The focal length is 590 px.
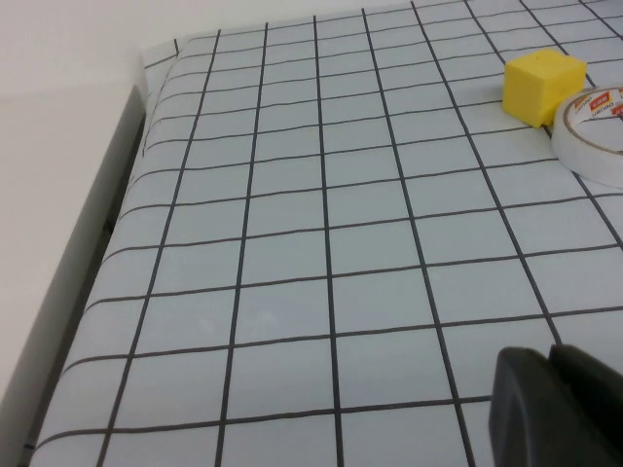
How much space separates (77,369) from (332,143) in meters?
0.21

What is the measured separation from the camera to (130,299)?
0.31m

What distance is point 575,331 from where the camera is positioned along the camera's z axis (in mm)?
259

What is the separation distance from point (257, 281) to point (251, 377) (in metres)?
0.06

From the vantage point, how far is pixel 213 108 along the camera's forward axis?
0.46 m

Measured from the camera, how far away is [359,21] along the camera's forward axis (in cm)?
55.7

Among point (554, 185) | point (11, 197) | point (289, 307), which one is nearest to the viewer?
point (289, 307)

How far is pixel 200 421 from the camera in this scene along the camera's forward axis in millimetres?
247

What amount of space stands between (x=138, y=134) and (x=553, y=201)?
15.67 inches

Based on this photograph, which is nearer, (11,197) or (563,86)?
(563,86)

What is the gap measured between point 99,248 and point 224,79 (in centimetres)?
17.2

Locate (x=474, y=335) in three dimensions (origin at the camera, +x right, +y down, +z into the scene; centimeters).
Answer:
(7.1, 4.2, 26.4)

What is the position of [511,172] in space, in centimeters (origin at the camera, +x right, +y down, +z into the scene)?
(11.7, -4.0, 35.1)

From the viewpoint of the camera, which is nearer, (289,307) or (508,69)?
(289,307)

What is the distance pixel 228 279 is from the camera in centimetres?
30.9

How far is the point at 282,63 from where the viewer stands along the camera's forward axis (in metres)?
0.51

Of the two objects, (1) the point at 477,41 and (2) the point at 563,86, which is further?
(1) the point at 477,41

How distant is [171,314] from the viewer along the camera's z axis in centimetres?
29.5

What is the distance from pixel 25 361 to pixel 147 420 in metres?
0.13

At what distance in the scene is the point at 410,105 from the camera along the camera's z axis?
0.42 meters

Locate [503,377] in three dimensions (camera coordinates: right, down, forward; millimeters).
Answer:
(35, 25, 110)

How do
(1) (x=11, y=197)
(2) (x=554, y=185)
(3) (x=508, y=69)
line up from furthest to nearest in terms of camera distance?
(1) (x=11, y=197), (3) (x=508, y=69), (2) (x=554, y=185)

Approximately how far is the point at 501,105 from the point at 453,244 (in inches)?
5.90
